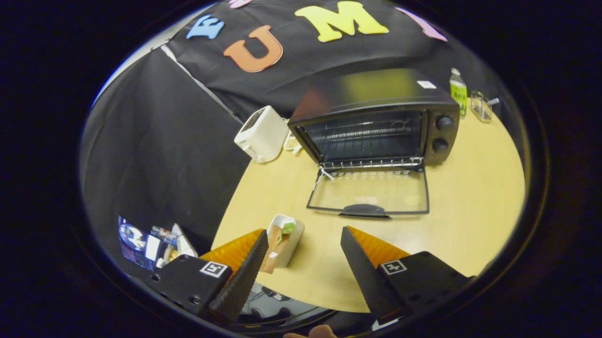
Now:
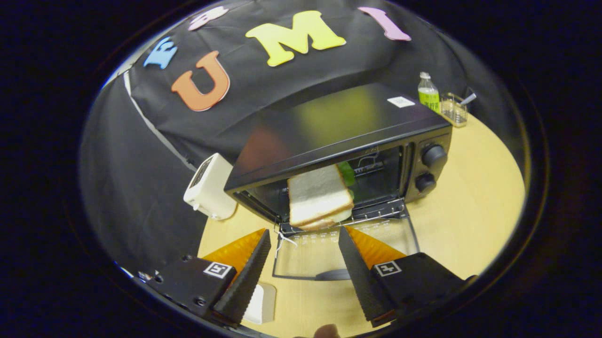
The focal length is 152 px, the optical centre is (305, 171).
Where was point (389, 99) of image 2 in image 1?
[418, 81]
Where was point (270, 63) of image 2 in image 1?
[320, 38]
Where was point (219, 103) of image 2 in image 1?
[272, 66]
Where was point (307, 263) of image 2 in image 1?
[338, 197]
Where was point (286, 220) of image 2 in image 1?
[327, 160]
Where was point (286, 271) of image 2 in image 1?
[318, 203]
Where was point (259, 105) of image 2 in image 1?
[310, 71]
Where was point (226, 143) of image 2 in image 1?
[275, 100]
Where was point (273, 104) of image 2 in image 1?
[323, 71]
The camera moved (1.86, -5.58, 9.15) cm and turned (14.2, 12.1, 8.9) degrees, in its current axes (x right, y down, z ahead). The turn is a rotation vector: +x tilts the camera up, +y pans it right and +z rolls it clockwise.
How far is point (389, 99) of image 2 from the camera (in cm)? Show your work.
In image 1: (418, 81)
Lens distortion: too large to triangulate
Depth ≈ 18.8 cm
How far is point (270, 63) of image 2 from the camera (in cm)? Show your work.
In image 1: (320, 38)
Lens distortion: too large to triangulate
Depth ≈ 45.0 cm
